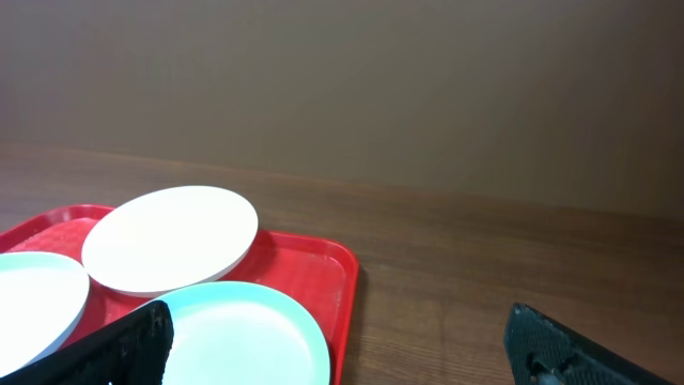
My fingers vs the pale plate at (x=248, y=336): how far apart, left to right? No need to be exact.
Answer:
left by 8 centimetres
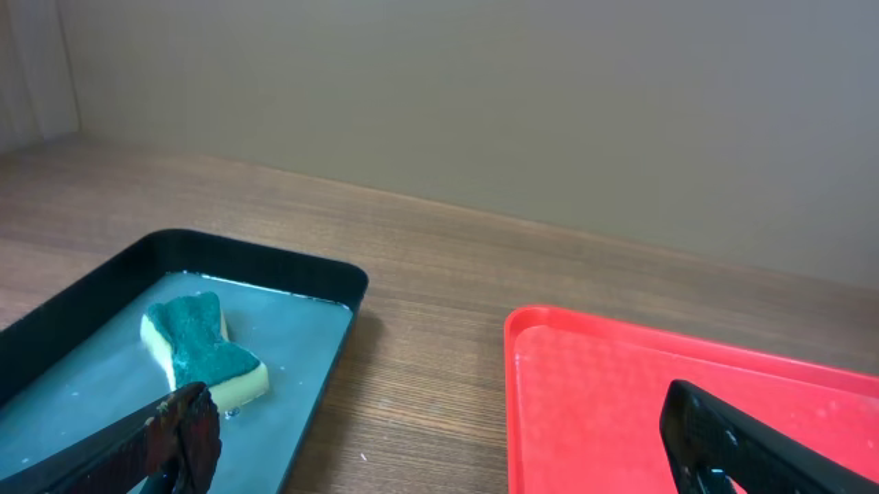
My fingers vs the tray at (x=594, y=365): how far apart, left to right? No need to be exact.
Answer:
right by 13 centimetres
